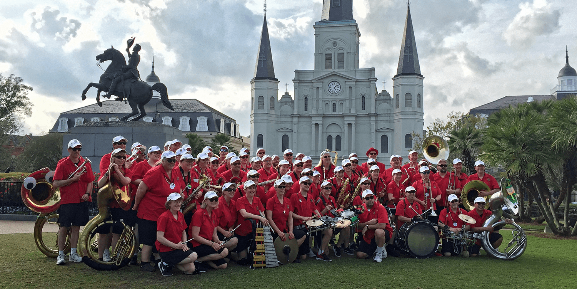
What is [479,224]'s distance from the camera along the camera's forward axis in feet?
28.9

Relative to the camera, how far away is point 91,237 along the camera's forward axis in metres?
6.74

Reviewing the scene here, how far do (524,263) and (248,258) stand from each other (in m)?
5.12

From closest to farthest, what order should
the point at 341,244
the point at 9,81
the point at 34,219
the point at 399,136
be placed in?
the point at 341,244
the point at 34,219
the point at 9,81
the point at 399,136

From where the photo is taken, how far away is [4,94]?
43.5 meters

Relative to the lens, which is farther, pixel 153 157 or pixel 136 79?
pixel 136 79

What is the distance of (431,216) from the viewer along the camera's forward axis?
907 centimetres

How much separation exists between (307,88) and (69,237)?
57546mm

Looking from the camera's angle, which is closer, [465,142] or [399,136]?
[465,142]

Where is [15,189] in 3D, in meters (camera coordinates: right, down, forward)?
(-8.44, 1.37, 13.95)

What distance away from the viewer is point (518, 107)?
16078 mm

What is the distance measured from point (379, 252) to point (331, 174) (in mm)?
2335

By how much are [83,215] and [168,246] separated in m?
1.68

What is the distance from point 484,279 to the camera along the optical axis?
22.8ft

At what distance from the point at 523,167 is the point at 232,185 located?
9386 mm

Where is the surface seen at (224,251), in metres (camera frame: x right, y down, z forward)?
(-0.99, 1.64, 6.94)

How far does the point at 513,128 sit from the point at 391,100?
5002 centimetres

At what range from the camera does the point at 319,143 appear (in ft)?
204

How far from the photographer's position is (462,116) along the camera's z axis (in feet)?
136

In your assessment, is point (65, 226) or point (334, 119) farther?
point (334, 119)

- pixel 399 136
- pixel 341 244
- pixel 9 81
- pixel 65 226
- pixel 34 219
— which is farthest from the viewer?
pixel 399 136

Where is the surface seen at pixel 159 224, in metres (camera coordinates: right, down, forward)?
(-1.84, 1.13, 6.41)

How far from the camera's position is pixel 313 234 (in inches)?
328
